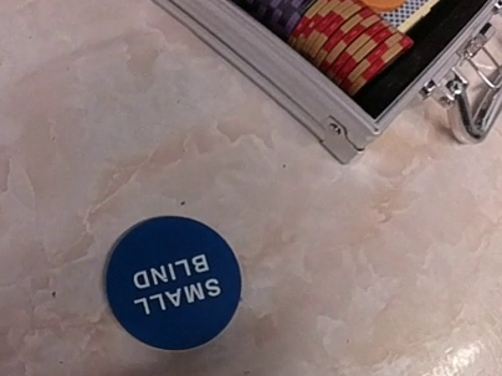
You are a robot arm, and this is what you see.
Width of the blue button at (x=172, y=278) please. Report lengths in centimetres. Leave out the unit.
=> 4.9
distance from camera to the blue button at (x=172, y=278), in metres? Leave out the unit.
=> 0.156
